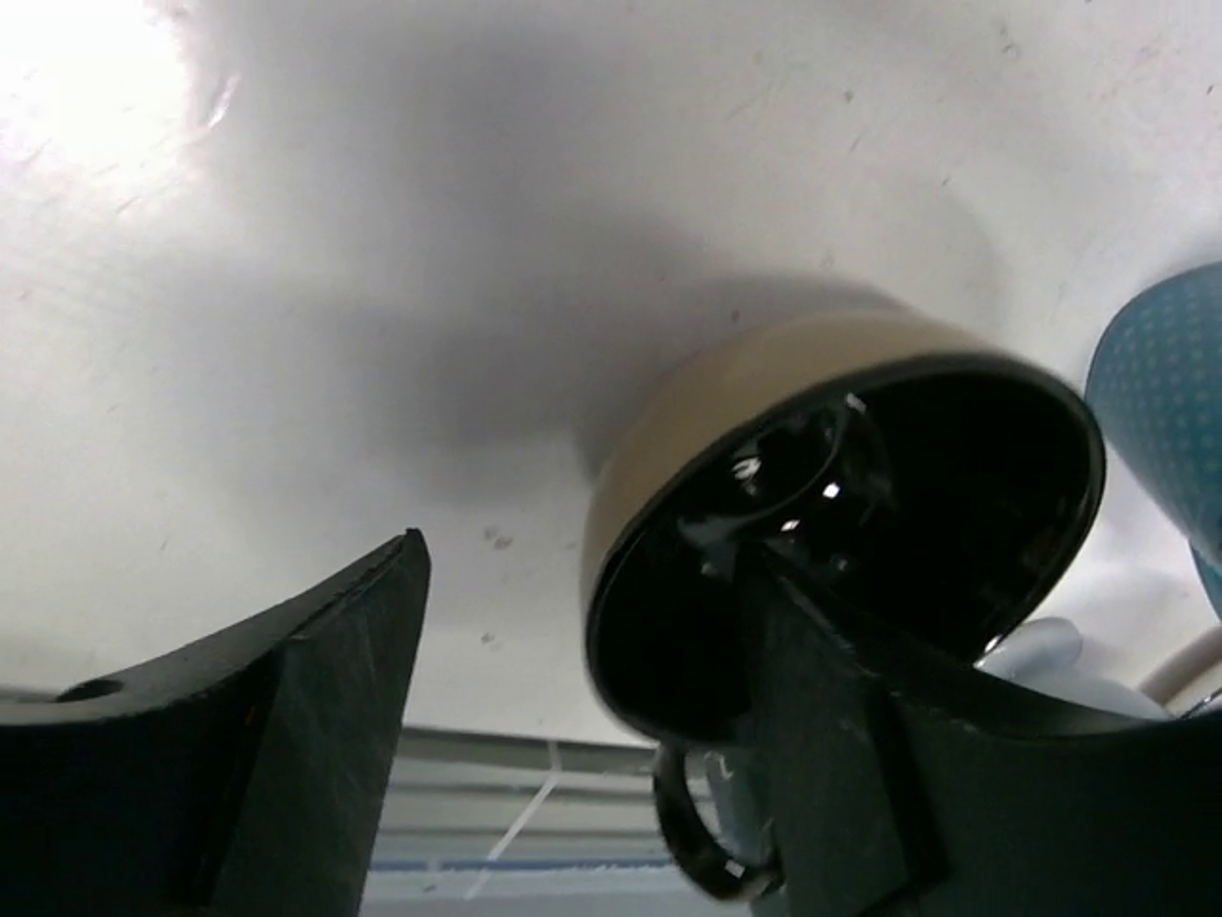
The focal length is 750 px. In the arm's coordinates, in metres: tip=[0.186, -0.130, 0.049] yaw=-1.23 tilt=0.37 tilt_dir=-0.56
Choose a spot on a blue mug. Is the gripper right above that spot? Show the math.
Blue mug: at (1156, 367)
Spot straight below the gripper: (578, 552)
Offset right in the image ≈ 0.163 m
Offset up in the image ≈ 0.007 m
Image right, in the arm's axes = (cos(yaw), sin(yaw)) = (cos(-1.23), sin(-1.23)) = (0.334, -0.942)
Image up, in the arm's axes = (-sin(yaw), cos(yaw)) = (0.942, 0.334)
Move = offset right × image right + offset up × image up = 0.163 × (0.334, -0.942) + 0.007 × (0.942, 0.334) = (0.061, -0.151) m
New position = tip + move = (0.186, -0.130) + (0.061, -0.151) = (0.247, -0.281) m
Length of the move = √(0.061² + (-0.151)²) = 0.163 m
Lined up (within 0.02 m)? 0.163 ≥ 0.02, so no
